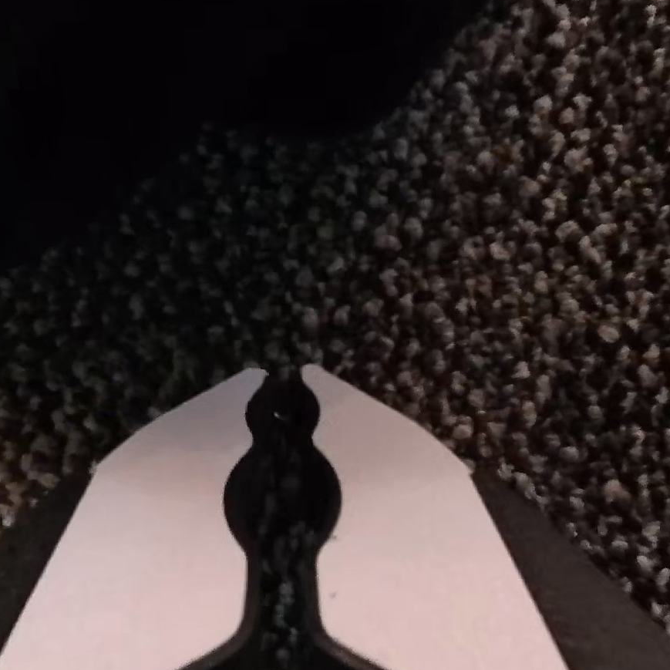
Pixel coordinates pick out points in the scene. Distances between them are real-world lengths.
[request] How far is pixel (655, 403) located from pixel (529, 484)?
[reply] Just about 0.035 meters.
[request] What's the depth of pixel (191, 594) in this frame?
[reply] Looks like 0.070 meters.
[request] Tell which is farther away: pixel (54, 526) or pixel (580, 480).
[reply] I'd go with pixel (580, 480).
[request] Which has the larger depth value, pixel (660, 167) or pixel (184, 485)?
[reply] Pixel (660, 167) lies farther out.
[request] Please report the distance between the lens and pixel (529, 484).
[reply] That's 0.144 meters.
